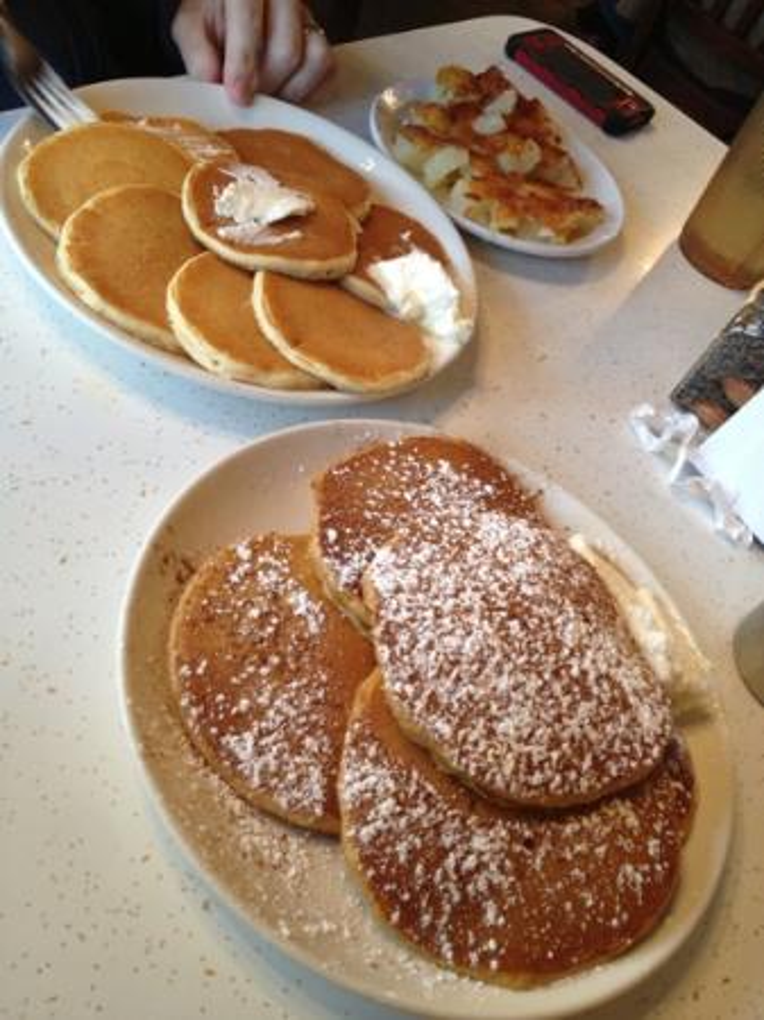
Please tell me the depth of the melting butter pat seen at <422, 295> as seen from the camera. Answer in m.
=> 0.722
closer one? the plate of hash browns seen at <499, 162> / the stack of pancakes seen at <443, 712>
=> stack of pancakes
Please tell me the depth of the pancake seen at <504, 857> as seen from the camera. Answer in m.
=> 0.540
